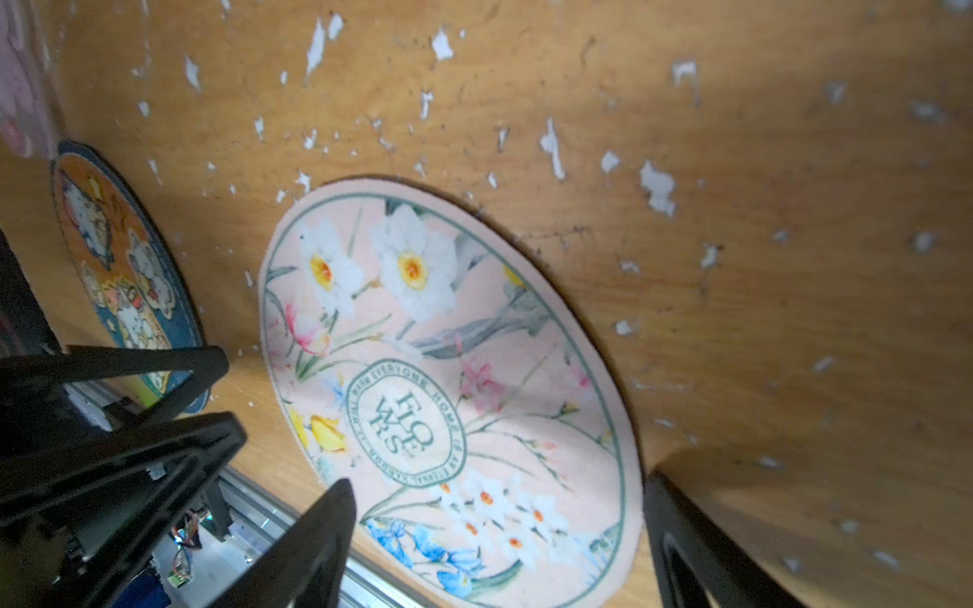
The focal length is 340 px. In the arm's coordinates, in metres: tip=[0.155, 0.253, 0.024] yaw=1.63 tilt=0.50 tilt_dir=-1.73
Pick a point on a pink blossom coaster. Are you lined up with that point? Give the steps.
Pink blossom coaster: at (447, 393)
Spot straight below the gripper: (517, 448)
Gap right in the image ≈ -0.026 m
Gap up in the image ≈ 0.012 m
Image right, in the arm's axes = (cos(yaw), sin(yaw)) = (cos(1.63), sin(1.63)) = (-0.059, 0.998)
Image up, in the arm's axes = (-sin(yaw), cos(yaw)) = (-0.998, -0.059)
Move = gap right * image right + gap up * image up = -0.026 * (-0.059, 0.998) + 0.012 * (-0.998, -0.059) = (-0.010, -0.027) m
New position = tip + move = (0.155, 0.253) + (-0.010, -0.027) = (0.145, 0.226) m
Length of the move = sqrt((-0.010)^2 + (-0.027)^2) = 0.029 m
Lined up (within 0.02 m)? 0.029 >= 0.02, so no
